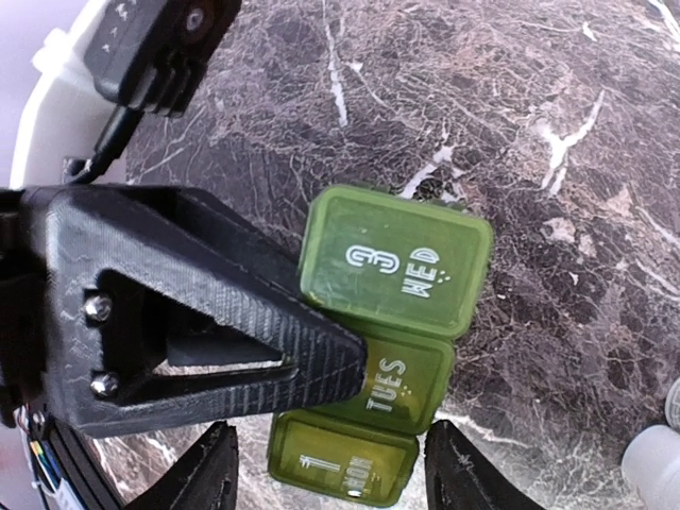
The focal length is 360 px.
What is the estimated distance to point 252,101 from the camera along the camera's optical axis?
0.221 m

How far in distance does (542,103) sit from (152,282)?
0.186m

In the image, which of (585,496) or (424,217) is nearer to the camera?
(424,217)

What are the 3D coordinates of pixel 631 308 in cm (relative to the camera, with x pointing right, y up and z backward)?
(13.5, -2.4, -12.3)

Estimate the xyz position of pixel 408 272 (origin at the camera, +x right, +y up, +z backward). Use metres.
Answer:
(0.017, -0.004, -0.078)

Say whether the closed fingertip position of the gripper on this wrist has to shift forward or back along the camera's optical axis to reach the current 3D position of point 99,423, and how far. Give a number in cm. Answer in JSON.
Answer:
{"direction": "back", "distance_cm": 1.8}

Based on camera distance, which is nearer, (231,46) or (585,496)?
(585,496)

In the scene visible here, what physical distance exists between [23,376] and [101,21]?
9.9 cm

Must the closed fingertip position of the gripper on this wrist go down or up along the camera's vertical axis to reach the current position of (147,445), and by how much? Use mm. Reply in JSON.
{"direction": "down", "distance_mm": 82}

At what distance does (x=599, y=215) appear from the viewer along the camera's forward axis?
0.135 m

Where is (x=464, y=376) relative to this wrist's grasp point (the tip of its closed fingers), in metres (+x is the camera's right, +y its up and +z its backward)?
(0.060, -0.002, -0.055)

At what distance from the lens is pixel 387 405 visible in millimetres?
84

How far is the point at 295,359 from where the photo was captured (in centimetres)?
7.8

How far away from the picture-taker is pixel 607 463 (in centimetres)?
11.4

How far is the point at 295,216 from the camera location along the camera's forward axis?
0.636ft

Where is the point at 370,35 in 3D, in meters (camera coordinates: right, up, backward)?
(0.025, 0.136, -0.196)

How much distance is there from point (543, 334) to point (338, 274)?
0.368 ft

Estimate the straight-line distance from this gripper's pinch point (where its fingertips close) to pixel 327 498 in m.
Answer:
0.100

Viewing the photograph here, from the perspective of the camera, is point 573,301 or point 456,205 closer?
point 573,301

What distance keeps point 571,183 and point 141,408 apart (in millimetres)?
187

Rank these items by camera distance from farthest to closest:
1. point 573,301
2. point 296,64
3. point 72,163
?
point 296,64 > point 573,301 > point 72,163

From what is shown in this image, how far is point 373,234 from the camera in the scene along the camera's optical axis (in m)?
0.079

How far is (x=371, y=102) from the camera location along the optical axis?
0.188 metres

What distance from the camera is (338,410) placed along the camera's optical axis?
0.087m

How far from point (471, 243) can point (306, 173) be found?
13.4 centimetres

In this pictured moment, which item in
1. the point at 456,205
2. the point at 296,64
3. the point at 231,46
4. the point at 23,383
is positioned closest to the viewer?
the point at 23,383

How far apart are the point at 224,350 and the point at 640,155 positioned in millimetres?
206
